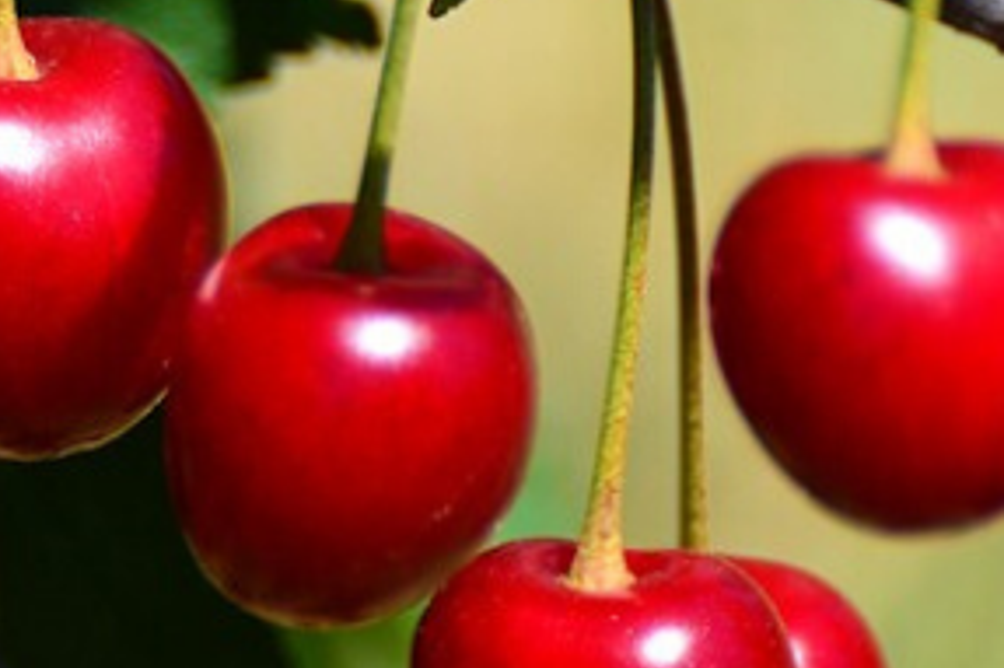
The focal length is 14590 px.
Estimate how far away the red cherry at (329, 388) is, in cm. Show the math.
Edges: (339, 202), (339, 628)
True size ≈ 2.2 cm
Size in pixels = 628 − 202 = 426 px
Depth = focal length × true size ÷ size in pixels = 14590 × 2.2 ÷ 426 = 75.3 cm
